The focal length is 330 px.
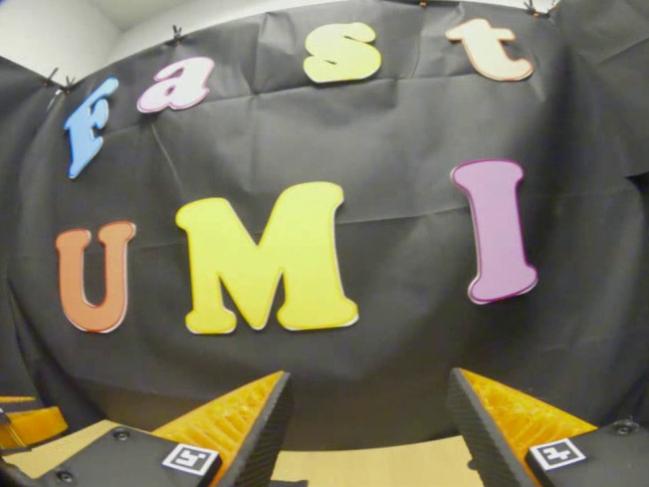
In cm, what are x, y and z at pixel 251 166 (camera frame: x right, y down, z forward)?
(-13.8, -15.9, 56.1)

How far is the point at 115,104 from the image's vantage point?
0.644 metres

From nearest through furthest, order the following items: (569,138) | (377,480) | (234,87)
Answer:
(377,480) < (569,138) < (234,87)

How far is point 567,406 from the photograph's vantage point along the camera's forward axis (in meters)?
0.436

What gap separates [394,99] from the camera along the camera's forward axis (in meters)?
0.576

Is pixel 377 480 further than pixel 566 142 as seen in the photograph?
No

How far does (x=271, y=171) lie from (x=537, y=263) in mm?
521

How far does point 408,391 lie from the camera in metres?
0.487

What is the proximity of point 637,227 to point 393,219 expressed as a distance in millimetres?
558

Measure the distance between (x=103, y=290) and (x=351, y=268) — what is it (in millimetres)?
527

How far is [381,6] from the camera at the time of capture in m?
0.628

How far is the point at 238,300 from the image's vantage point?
0.515 meters

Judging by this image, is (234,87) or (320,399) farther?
(234,87)

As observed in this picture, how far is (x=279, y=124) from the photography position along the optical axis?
0.584 meters

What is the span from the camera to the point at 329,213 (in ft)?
1.734

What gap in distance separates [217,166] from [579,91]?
831 millimetres

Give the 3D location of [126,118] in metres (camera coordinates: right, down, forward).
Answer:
(-0.507, -0.349, 0.627)

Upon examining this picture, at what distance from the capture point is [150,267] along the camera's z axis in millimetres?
546

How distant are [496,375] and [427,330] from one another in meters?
0.188

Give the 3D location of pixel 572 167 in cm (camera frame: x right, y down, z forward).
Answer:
(49.7, -18.0, 48.4)

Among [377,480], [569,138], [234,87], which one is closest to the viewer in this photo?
[377,480]

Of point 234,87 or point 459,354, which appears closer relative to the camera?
point 459,354

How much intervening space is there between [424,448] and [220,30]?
123.0 centimetres
